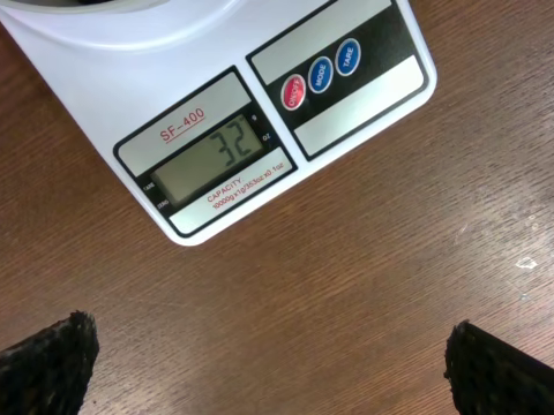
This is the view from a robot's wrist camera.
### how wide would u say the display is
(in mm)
18mm

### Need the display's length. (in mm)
My estimate is 52mm.

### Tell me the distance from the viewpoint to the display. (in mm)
176mm.

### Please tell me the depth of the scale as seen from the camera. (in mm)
Estimated at 168mm.

